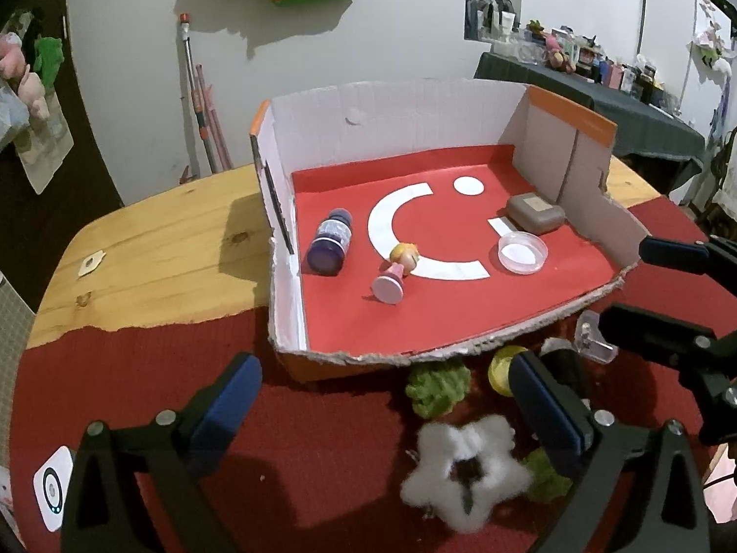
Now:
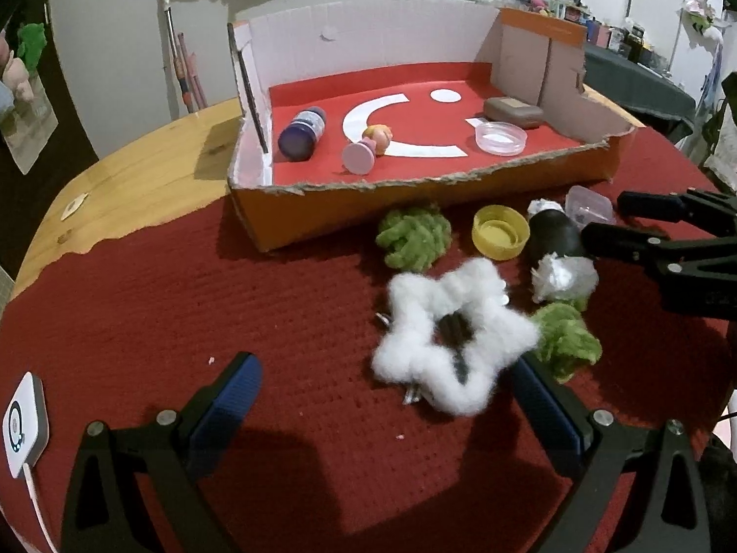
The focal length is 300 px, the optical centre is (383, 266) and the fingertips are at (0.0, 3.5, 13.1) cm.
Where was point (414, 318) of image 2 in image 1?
[435, 462]
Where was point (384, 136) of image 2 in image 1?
[412, 260]
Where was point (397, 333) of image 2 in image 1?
[421, 472]
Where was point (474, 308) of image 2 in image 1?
[485, 458]
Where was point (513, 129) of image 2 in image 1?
[536, 240]
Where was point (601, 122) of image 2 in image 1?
[621, 233]
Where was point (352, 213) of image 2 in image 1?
[385, 367]
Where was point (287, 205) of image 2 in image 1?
[328, 368]
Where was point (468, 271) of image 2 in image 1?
[484, 427]
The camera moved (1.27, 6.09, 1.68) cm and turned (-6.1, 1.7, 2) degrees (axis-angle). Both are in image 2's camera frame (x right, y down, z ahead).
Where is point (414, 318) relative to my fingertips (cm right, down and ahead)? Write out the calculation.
Match in image 1: (435, 462)
Lens distortion: too large to triangulate
Depth by eye ≈ 11.6 cm
Right of the camera = (x − centre x) × depth ÷ focal length = (414 − 383) × 11.6 ÷ 300 = 1.2 cm
Down from the camera = (y − centre y) × depth ÷ focal length = (318 − 266) × 11.6 ÷ 300 = 2.0 cm
From the fingertips = (right, down, depth) − fingertips = (1.2, 2.0, 11.6) − (0.0, 3.5, 13.1) = (1.2, -1.5, -1.5) cm
Would closing now pinch that exact spot? maybe
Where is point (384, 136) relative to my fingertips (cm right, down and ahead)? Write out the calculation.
Match in image 1: (412, 260)
Lens distortion: too large to triangulate
Depth by eye ≈ 18.9 cm
Right of the camera ≈ 0.1 cm
Down from the camera ≈ -8.8 cm
From the fingertips = (right, down, depth) − fingertips = (0.1, -8.8, 18.9) − (0.0, 3.5, 13.1) = (0.1, -12.3, 5.8) cm
Would closing now pinch that exact spot? no
